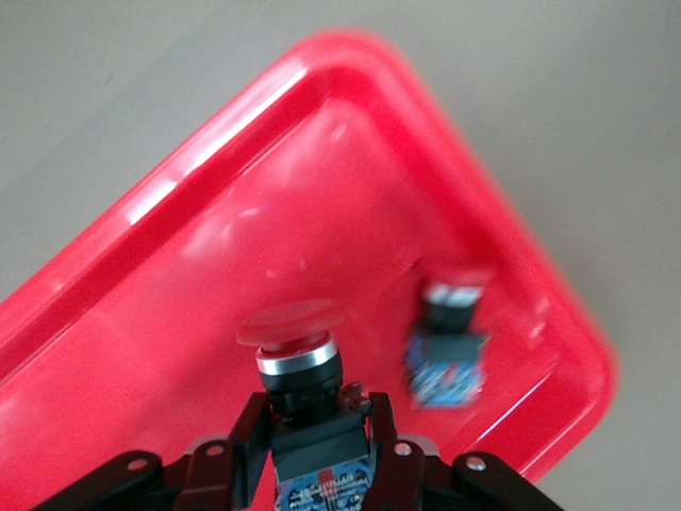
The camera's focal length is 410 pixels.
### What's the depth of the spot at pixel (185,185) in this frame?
Approximately 18.8 cm

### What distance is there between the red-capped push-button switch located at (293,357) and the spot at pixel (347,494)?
Approximately 5.0 cm

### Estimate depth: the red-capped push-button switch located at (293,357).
Approximately 14.6 cm

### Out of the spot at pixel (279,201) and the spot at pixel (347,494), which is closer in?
The spot at pixel (347,494)

